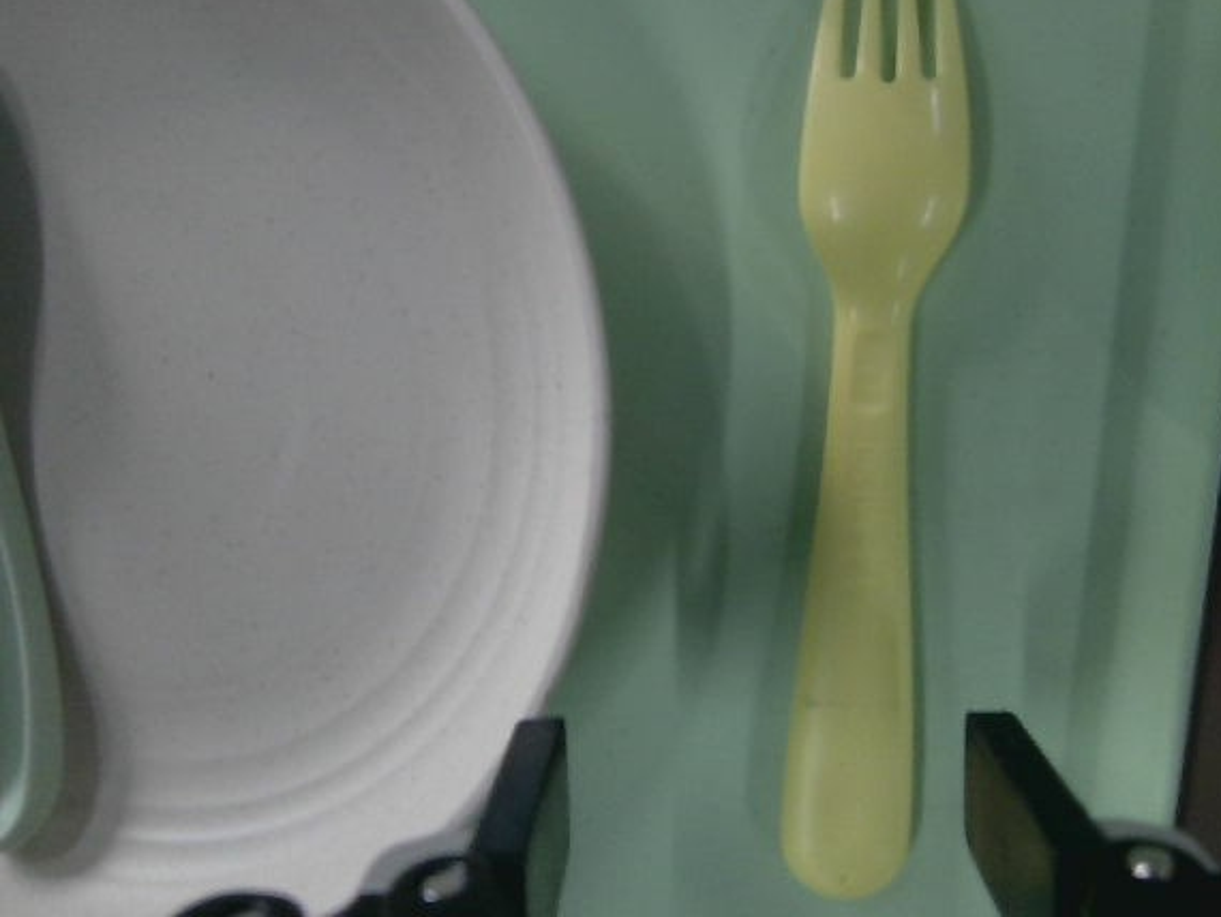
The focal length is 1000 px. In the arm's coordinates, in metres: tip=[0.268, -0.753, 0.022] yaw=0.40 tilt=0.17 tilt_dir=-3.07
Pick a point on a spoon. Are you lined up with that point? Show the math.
Spoon: at (31, 690)
Going straight down, the gripper lands at: (772, 730)
Gap right in the picture ≈ -0.136 m
Gap up in the picture ≈ 0.007 m
Picture right, in the arm's axes = (cos(yaw), sin(yaw)) = (cos(0.40), sin(0.40)) = (0.921, 0.389)
Picture up, in the arm's axes = (-sin(yaw), cos(yaw)) = (-0.389, 0.921)
Move = gap right * picture right + gap up * picture up = -0.136 * (0.921, 0.389) + 0.007 * (-0.389, 0.921) = (-0.128, -0.046) m
Target = tip + move = (0.268, -0.753) + (-0.128, -0.046) = (0.140, -0.799) m
Distance to move = sqrt((-0.128)^2 + (-0.046)^2) = 0.136 m
Lined up (within 0.02 m)? 0.136 >= 0.02, so no
